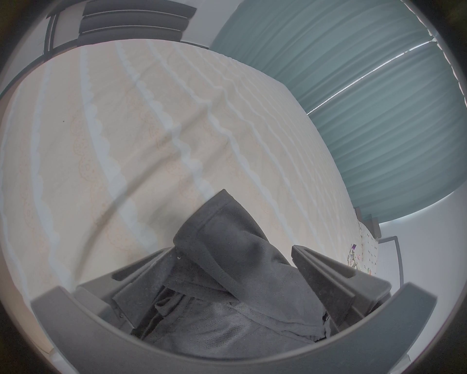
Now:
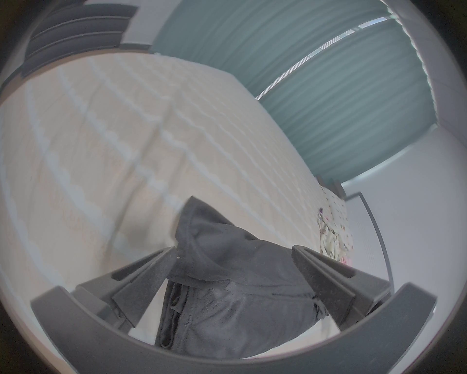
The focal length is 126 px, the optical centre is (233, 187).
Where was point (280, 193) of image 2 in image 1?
[319, 214]
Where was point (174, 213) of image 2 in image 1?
[200, 199]
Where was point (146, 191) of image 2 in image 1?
[175, 165]
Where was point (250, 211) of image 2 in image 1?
[284, 225]
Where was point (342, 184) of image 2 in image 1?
[380, 224]
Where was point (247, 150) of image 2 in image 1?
[294, 159]
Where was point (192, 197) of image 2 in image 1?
[223, 191]
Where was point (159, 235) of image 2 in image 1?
[173, 218]
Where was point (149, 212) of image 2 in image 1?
[171, 189]
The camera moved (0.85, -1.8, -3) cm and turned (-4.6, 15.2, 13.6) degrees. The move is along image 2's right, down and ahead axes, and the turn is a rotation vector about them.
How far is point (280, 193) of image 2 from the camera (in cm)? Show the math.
In image 1: (319, 214)
Lens distortion: too large to triangulate
Depth ≈ 39.5 cm
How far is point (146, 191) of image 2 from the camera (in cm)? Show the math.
In image 1: (175, 165)
Lens distortion: too large to triangulate
Depth ≈ 13.4 cm
